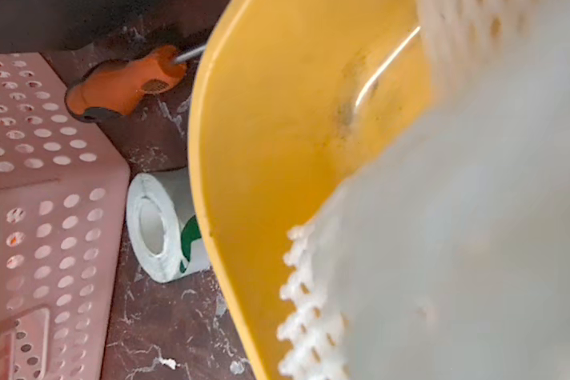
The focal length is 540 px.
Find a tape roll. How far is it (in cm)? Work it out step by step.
Pixel: (159, 202)
Endpoints: (149, 174), (176, 278)
Span in the image = sqrt((176 - 149)^2 + (278 - 174)^2) = 107 px
True span: about 5.1 cm
Distance from the camera = focal length * true span / span in the image = 540 * 5.1 / 107 = 25.7 cm
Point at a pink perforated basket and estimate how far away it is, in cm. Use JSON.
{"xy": [15, 334], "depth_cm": 32.5}
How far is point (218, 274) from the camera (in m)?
0.168
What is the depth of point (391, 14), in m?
0.172
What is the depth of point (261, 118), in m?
0.177
